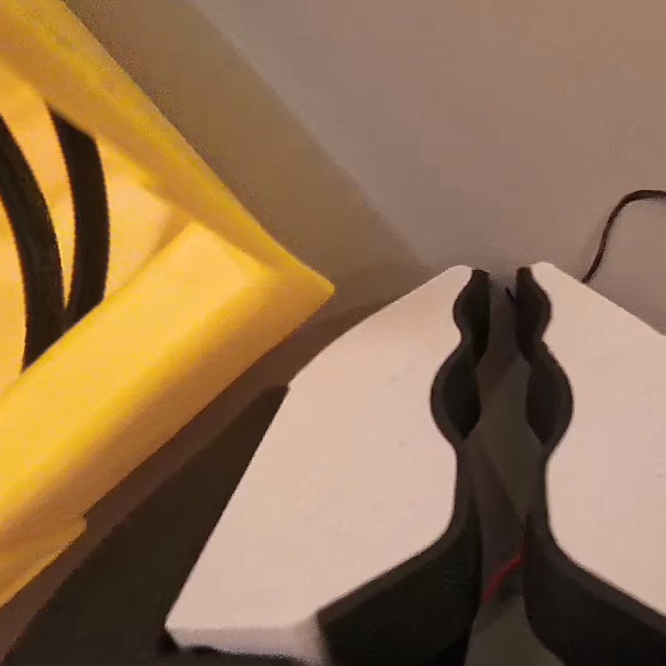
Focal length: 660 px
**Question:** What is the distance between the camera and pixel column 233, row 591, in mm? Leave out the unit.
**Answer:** 72

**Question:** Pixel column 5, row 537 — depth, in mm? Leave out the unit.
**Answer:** 114

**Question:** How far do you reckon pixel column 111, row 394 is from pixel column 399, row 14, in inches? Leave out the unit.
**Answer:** 4.0

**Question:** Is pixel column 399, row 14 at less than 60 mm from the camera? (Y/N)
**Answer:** N

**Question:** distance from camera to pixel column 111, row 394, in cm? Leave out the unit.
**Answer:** 10.6

